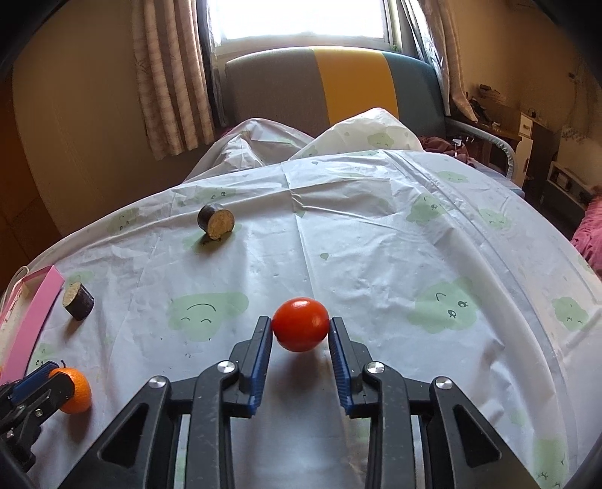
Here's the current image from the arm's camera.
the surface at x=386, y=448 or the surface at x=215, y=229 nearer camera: The surface at x=386, y=448.
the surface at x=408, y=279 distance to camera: 0.160 m.
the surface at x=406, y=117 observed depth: 0.898 m.
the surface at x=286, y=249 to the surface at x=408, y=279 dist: 0.105 m.
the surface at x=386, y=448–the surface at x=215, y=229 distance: 0.222 m.
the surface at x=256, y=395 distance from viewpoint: 0.071 m.
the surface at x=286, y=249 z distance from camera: 0.202 m.
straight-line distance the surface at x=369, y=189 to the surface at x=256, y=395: 0.243 m.
